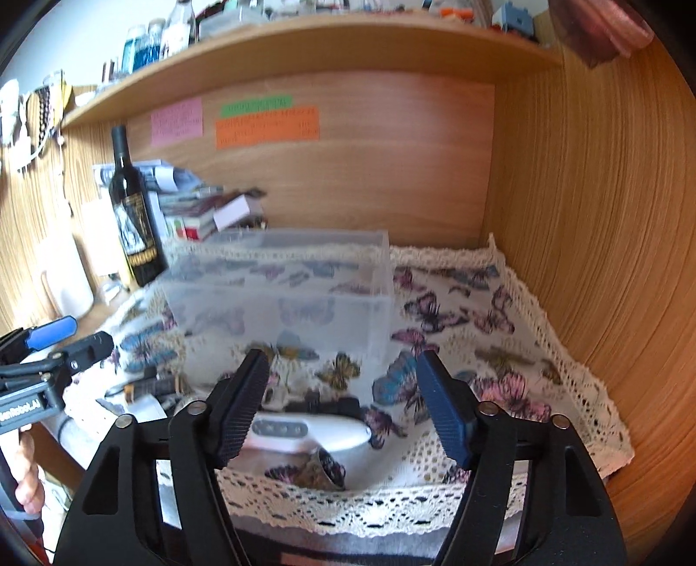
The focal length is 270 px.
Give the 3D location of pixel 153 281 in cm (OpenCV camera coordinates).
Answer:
(-32.8, -1.2, 38.5)

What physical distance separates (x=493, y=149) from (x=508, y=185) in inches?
3.71

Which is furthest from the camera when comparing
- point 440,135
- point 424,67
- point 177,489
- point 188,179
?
point 188,179

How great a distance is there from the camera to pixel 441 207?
1.498 feet

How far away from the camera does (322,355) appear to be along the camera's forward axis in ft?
0.860

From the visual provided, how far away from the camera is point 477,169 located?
16.00 inches

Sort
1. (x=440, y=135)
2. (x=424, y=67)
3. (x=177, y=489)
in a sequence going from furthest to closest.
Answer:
(x=440, y=135) → (x=424, y=67) → (x=177, y=489)

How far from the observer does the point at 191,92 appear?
1.125 feet

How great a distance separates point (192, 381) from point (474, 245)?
51.6cm

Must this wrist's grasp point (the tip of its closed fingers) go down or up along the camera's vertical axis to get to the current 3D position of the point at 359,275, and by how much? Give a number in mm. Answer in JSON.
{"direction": "up", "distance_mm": 55}

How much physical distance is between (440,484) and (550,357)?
199 mm

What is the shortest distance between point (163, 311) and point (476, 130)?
1.900 feet

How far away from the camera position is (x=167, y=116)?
386mm

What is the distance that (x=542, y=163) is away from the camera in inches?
9.45

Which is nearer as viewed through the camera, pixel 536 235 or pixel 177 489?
pixel 177 489

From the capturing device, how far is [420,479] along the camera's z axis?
141 millimetres

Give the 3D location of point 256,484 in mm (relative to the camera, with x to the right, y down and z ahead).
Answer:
(-59, 138, 144)

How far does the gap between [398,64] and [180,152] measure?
0.448 m

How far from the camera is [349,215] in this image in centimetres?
48.5

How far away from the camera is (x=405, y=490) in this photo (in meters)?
0.136

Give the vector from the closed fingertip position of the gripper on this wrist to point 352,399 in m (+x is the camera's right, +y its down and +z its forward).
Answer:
(0.007, 0.052, 0.071)

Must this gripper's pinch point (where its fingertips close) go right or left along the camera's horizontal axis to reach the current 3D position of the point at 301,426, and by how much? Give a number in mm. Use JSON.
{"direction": "left", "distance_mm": 30}

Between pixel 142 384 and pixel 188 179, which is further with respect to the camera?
pixel 188 179

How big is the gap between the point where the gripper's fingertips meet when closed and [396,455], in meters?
0.093

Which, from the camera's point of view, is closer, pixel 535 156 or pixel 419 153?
pixel 535 156

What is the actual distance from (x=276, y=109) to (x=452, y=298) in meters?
0.424

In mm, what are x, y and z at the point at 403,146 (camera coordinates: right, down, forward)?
(107, -245, 409)
